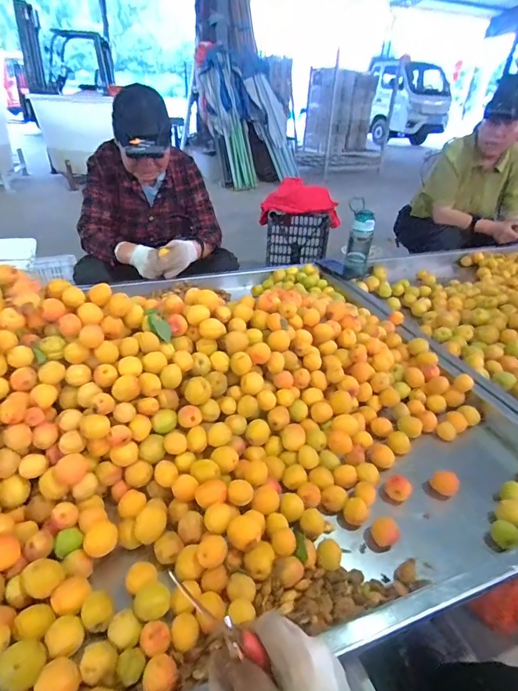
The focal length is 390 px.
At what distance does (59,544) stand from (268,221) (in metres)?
1.703

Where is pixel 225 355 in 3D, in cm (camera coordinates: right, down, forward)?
(-6.1, 1.8, 72.2)

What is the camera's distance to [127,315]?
694mm

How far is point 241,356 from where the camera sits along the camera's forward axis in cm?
70.2

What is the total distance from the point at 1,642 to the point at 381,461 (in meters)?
0.566

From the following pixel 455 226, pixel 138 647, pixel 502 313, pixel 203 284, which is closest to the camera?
pixel 138 647

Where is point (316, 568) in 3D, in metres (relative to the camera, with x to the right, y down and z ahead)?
(0.076, 0.296, 0.519)

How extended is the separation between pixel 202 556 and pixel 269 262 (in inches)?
67.08

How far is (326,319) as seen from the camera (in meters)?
0.854

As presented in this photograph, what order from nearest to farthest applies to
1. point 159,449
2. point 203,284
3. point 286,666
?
point 286,666
point 159,449
point 203,284

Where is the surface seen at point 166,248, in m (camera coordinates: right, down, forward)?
(-0.265, -0.278, 1.120)

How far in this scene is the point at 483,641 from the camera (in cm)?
79.7

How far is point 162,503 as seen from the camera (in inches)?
22.79

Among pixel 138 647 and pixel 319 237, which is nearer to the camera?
pixel 138 647

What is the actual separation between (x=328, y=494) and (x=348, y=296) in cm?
67.8

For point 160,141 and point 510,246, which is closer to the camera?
point 160,141

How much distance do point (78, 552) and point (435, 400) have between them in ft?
2.253

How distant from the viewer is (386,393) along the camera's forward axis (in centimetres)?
78.0

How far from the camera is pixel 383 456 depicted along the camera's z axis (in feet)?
2.214

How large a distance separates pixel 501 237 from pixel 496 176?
11.73 inches

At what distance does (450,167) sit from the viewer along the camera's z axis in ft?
5.142

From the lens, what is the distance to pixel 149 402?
63.1 cm

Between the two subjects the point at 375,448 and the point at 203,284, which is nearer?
the point at 375,448
